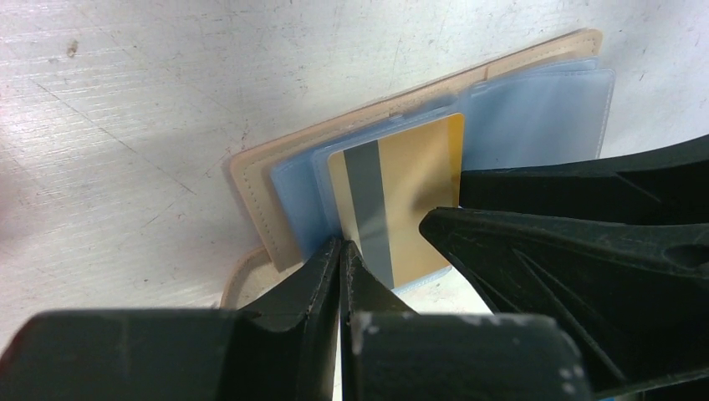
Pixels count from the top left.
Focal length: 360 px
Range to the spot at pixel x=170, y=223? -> The depth is 12.0 centimeters.
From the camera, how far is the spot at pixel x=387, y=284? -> Approximately 17.7 centimeters.
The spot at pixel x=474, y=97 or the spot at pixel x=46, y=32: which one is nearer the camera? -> It's the spot at pixel x=46, y=32.
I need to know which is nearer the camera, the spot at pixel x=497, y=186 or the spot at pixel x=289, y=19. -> The closer one is the spot at pixel x=289, y=19.
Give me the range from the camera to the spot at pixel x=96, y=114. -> Roughly 9.4 centimeters from the viewpoint.
